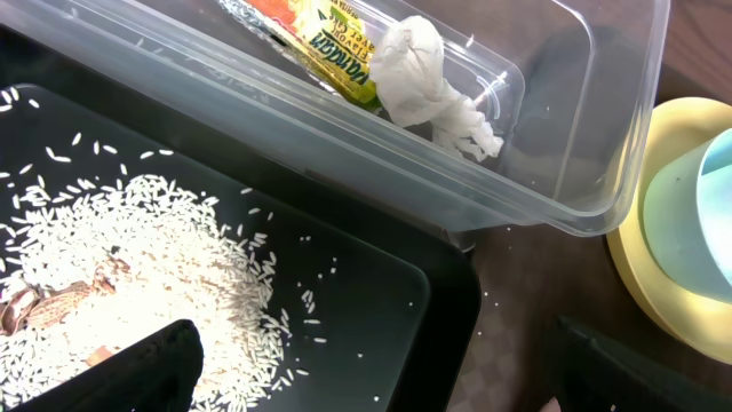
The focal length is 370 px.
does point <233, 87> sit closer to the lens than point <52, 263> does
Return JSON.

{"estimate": true}

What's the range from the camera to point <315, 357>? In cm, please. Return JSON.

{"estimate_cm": 19.6}

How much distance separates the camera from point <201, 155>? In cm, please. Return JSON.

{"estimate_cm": 19.8}

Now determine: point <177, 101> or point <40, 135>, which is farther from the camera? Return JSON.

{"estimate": "point <40, 135>"}

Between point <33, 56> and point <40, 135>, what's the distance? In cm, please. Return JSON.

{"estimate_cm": 3.9}

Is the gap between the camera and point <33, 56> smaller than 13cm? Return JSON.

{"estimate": false}

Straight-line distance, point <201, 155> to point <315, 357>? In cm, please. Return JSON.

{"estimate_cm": 12.3}

